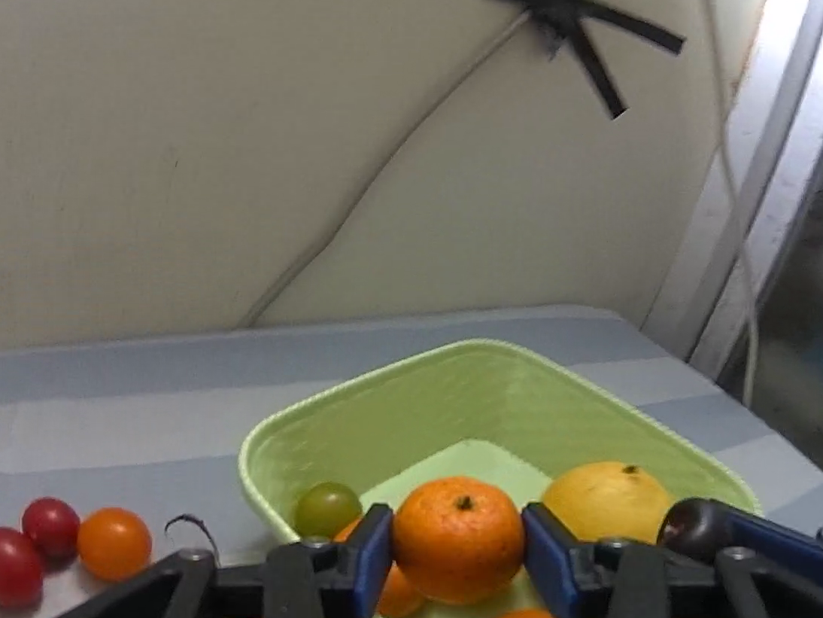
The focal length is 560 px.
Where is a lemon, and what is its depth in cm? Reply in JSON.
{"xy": [603, 496], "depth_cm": 19.5}
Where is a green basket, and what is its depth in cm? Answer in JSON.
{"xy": [332, 418], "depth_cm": 21.9}
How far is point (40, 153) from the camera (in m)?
0.221
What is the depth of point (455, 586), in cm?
12.5
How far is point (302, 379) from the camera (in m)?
0.318
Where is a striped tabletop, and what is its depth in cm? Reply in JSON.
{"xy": [39, 426], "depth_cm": 22.2}
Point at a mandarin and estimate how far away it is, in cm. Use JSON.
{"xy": [458, 540], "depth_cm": 12.5}
